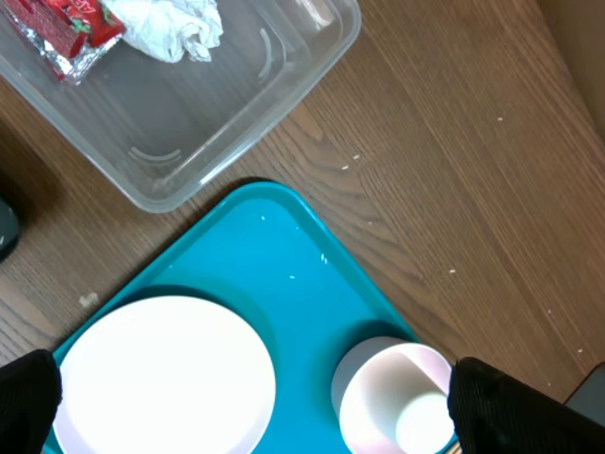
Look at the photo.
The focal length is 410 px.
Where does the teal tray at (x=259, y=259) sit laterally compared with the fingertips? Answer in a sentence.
The left/right gap between the gripper fingers and the teal tray at (x=259, y=259) measures 3 mm right.
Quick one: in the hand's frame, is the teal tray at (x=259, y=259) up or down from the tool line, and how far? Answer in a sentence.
For the arm to point straight at the teal tray at (x=259, y=259), its up/down shift in the gripper's frame is 114 mm down.
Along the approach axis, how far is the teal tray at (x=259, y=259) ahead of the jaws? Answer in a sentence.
Moving straight along its axis, the tool tip reaches the level of the teal tray at (x=259, y=259) after 248 mm.
